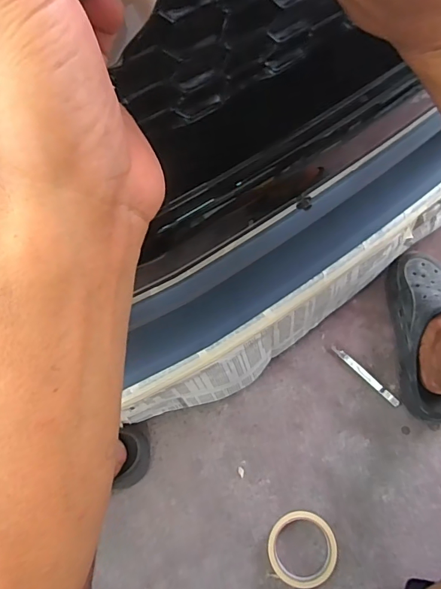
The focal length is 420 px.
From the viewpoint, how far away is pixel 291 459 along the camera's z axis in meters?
0.654

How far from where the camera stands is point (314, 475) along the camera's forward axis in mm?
640

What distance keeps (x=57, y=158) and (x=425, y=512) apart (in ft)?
2.288

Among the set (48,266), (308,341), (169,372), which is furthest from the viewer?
(308,341)

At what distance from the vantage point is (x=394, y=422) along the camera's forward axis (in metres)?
0.655

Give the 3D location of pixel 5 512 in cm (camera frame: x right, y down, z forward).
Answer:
(-7.6, 7.7, 15.3)

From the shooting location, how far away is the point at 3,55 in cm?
11.1

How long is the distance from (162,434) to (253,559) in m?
0.233

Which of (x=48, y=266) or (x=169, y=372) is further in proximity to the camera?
(x=169, y=372)

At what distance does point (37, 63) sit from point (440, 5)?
156 millimetres

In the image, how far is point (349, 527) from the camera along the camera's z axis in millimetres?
604

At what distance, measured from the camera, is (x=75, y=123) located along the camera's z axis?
121 mm

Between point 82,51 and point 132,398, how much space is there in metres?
0.455

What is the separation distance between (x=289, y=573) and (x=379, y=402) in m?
0.288

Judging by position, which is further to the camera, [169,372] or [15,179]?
[169,372]

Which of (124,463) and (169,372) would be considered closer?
(169,372)

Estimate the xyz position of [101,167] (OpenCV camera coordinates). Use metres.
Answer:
(-0.035, -0.038, 0.131)

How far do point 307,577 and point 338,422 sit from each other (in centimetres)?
22.6

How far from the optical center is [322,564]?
1.941ft

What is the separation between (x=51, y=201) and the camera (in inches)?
4.99

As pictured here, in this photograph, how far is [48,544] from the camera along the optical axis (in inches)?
6.61

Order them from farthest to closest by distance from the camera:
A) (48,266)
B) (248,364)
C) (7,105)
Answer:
(248,364) → (48,266) → (7,105)

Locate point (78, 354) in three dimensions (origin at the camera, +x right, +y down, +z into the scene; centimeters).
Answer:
(-5.0, 2.2, 15.4)
